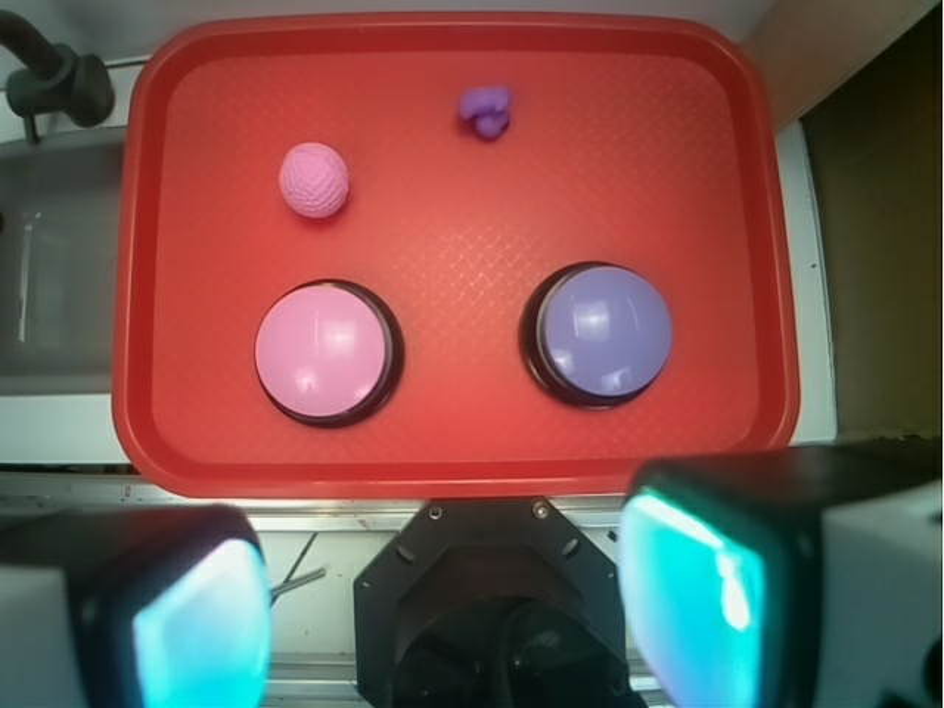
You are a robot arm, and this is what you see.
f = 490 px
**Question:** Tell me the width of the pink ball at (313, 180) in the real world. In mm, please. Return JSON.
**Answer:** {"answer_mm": 40}

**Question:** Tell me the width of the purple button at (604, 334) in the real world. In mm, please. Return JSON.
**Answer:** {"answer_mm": 76}

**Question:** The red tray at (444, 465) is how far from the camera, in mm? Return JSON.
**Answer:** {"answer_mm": 286}

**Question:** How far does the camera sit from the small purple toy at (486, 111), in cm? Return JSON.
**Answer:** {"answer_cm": 28.3}

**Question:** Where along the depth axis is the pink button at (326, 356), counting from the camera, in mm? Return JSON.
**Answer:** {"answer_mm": 263}

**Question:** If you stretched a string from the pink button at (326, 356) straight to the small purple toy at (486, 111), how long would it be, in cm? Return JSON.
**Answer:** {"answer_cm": 17.1}

